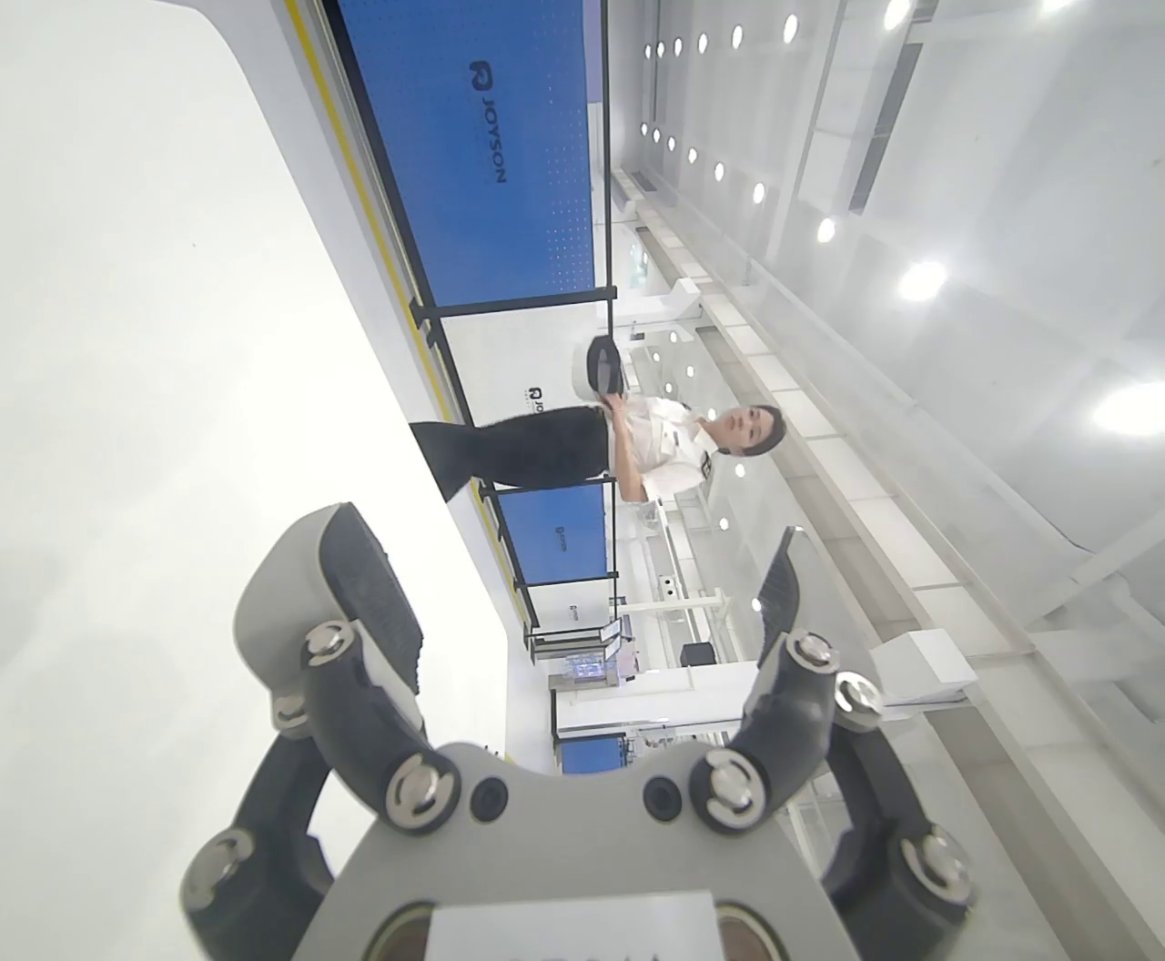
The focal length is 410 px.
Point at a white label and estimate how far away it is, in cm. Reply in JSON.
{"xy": [644, 925], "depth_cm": 4.5}
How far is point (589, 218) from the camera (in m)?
1.948
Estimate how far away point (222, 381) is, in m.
0.255
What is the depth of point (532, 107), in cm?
165.6
